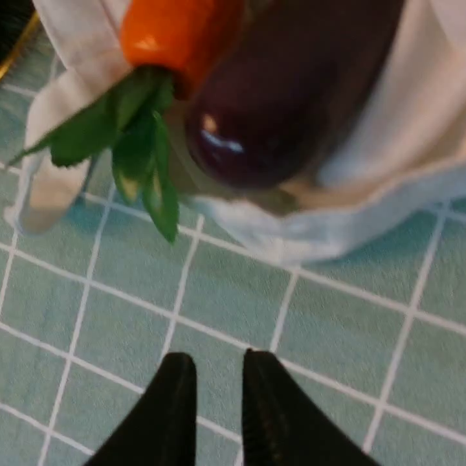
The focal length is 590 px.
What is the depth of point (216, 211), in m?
0.237
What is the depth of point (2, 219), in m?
0.349
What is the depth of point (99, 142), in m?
0.215
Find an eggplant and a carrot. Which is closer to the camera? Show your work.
Eggplant: pixel (281, 98), depth ~ 19.9 cm
Carrot: pixel (180, 33), depth ~ 22.9 cm
Depths: 19.9 < 22.9
Answer: eggplant
